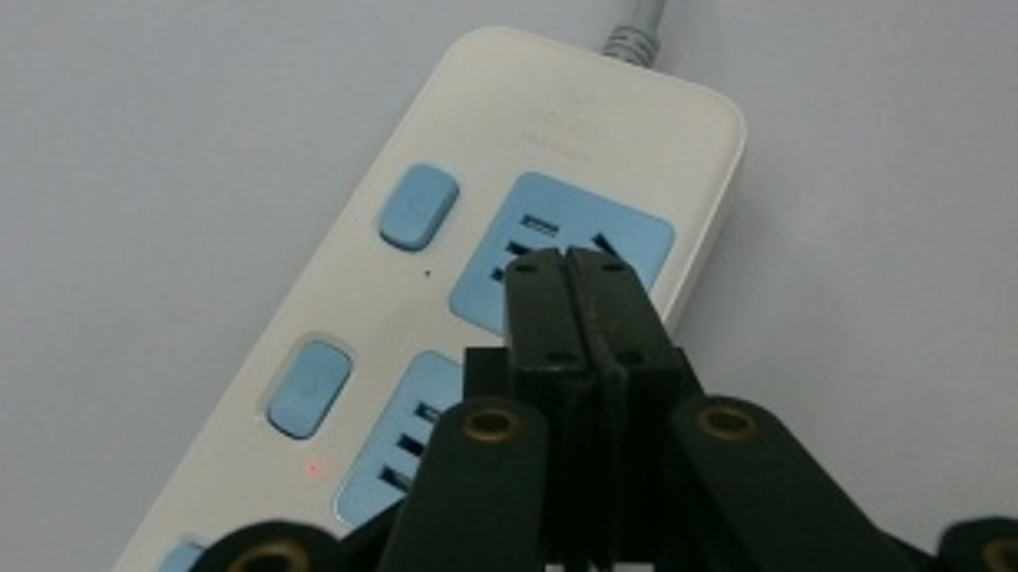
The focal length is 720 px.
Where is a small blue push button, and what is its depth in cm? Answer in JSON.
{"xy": [424, 193], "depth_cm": 15.0}
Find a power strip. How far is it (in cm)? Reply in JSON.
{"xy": [556, 150], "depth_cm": 15.0}
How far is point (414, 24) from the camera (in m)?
0.21
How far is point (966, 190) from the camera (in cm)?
16.3
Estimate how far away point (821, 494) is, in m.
0.06
